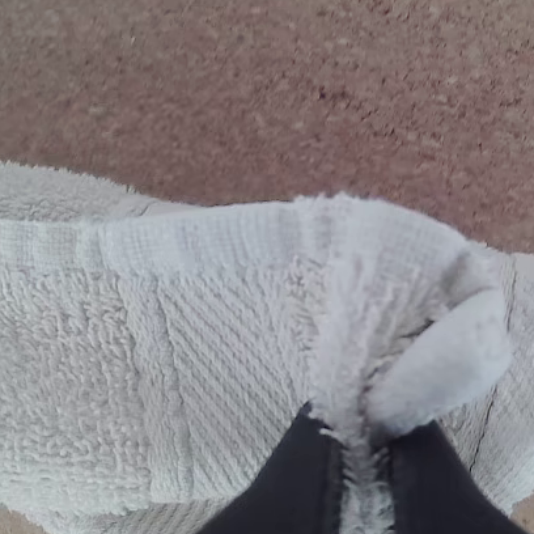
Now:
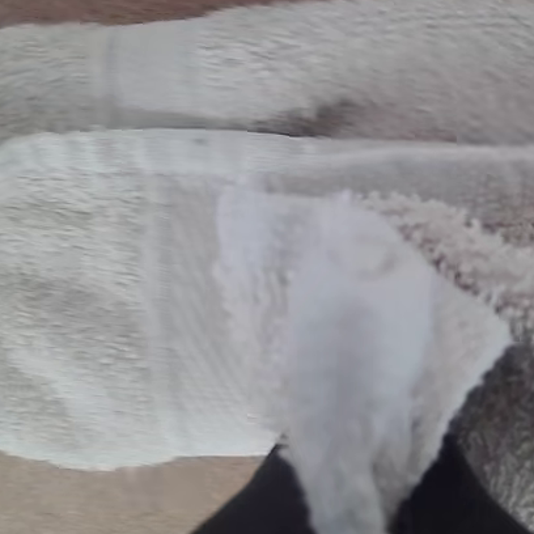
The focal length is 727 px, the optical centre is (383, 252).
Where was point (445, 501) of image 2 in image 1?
on the gripper
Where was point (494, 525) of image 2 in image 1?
on the gripper
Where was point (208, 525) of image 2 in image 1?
on the gripper
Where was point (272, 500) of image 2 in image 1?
on the gripper
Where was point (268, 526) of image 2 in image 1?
on the gripper
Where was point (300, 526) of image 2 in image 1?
on the gripper
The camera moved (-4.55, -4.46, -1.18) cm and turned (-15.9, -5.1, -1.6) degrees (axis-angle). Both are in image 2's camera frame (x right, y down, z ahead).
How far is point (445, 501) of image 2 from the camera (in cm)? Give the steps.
Same point in image 1: it moves with the camera, so can't triangulate
Depth ≈ 6.1 cm
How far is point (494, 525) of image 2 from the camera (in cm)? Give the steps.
Same point in image 1: it moves with the camera, so can't triangulate
Depth ≈ 5.6 cm
